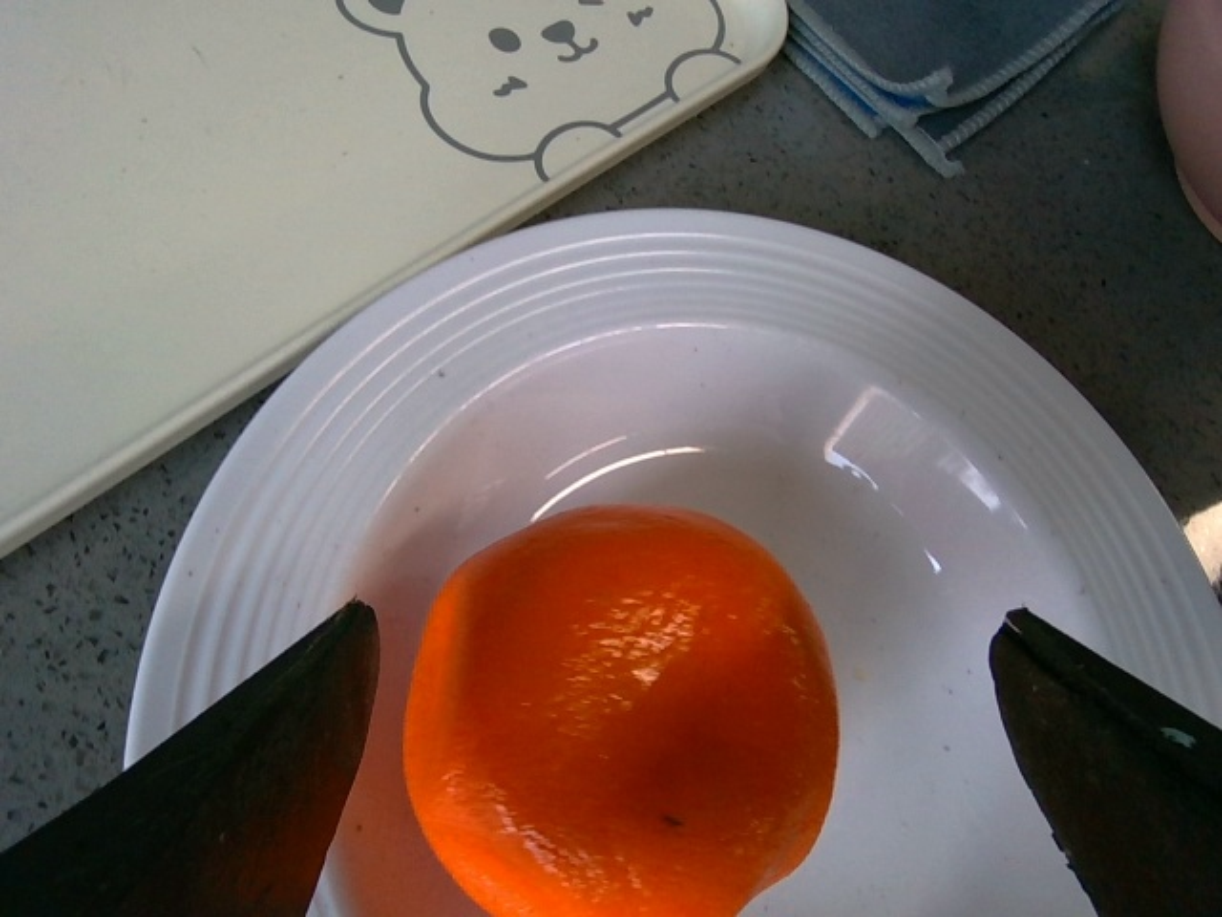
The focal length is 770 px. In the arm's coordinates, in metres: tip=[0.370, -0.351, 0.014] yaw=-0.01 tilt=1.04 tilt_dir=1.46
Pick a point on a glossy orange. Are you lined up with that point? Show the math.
Glossy orange: at (621, 717)
Spot straight below the gripper: (663, 644)
Gap right in the image ~ -0.006 m
Gap up in the image ~ -0.010 m
Image right, in the arm's axes = (cos(yaw), sin(yaw)) = (cos(-0.01), sin(-0.01)) = (1.000, -0.010)
Image up, in the arm's axes = (-sin(yaw), cos(yaw)) = (0.010, 1.000)
Move = gap right * image right + gap up * image up = -0.006 * (1.000, -0.010) + (-0.010) * (0.010, 1.000) = (-0.006, -0.010) m
Target = tip + move = (0.370, -0.351) + (-0.006, -0.010) = (0.364, -0.361) m
Distance to move = sqrt((-0.006)**2 + (-0.010)**2) = 0.012 m
Lined up (within 0.02 m)? 0.012 < 0.02, so yes
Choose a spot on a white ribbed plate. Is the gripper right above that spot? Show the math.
White ribbed plate: at (631, 287)
Spot straight below the gripper: (663, 644)
Gap right in the image ~ 0.001 m
Gap up in the image ~ 0.088 m
Image right, in the arm's axes = (cos(yaw), sin(yaw)) = (cos(-0.01), sin(-0.01)) = (1.000, -0.010)
Image up, in the arm's axes = (-sin(yaw), cos(yaw)) = (0.010, 1.000)
Move = gap right * image right + gap up * image up = 0.001 * (1.000, -0.010) + 0.088 * (0.010, 1.000) = (0.002, 0.088) m
Target = tip + move = (0.370, -0.351) + (0.002, 0.088) = (0.372, -0.263) m
Distance to move = sqrt(0.002**2 + 0.088**2) = 0.088 m
Lined up (within 0.02 m)? 0.088 >= 0.02, so no
